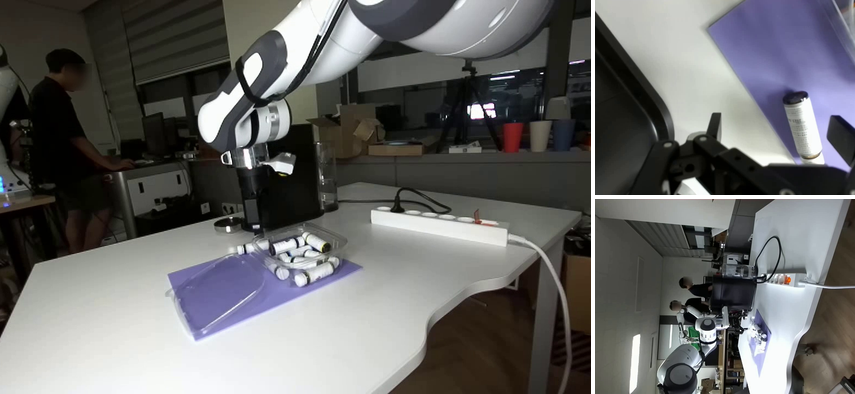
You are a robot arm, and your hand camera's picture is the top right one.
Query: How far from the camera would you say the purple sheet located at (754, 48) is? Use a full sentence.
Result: The camera's distance to the purple sheet located at (754, 48) comes out to 0.182 m.
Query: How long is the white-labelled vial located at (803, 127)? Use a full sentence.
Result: The physical length of the white-labelled vial located at (803, 127) comes to roughly 0.066 m.
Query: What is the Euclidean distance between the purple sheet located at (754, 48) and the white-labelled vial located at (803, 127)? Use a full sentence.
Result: Measured point to point, the purple sheet located at (754, 48) and the white-labelled vial located at (803, 127) are 0.085 m apart.
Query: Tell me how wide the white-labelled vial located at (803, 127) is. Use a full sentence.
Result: The true width of the white-labelled vial located at (803, 127) is 0.023 m.
